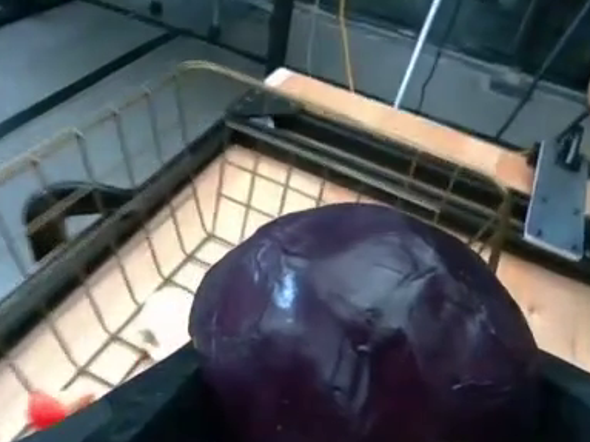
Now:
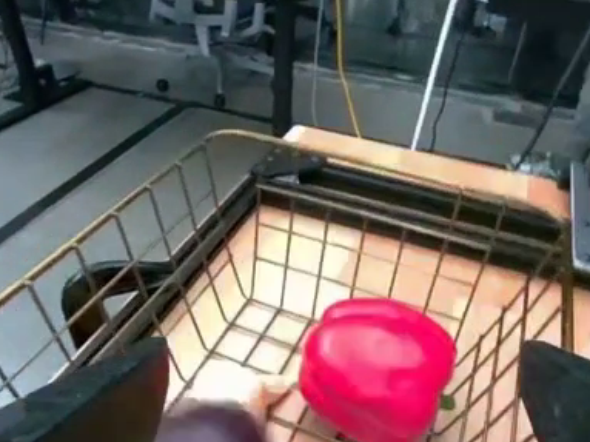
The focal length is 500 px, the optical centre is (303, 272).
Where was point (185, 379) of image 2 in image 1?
[138, 302]
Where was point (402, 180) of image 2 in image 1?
[370, 135]
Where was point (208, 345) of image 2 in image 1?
[164, 273]
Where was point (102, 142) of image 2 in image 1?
[86, 61]
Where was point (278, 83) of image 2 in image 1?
[275, 22]
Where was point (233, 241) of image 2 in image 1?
[200, 176]
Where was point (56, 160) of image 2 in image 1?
[35, 75]
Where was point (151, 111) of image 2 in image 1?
[141, 34]
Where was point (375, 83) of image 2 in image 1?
[376, 35]
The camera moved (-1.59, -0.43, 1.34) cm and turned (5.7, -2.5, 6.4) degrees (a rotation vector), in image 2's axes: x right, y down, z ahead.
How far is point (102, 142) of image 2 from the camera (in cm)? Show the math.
In image 1: (86, 61)
Lens distortion: small
Corrected for the turn = (86, 61) rotated by (-5.7, 2.5, -6.4) degrees = (100, 143)
Shift in x = 100 - 102 = -2 px, too small to triangulate
Depth ≈ 226.8 cm
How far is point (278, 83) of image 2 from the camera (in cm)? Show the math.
In image 1: (275, 22)
Lens distortion: small
Corrected for the turn = (275, 22) rotated by (-5.7, 2.5, -6.4) degrees = (274, 85)
Shift in x = 274 - 278 = -4 px, too small to triangulate
Depth ≈ 198.7 cm
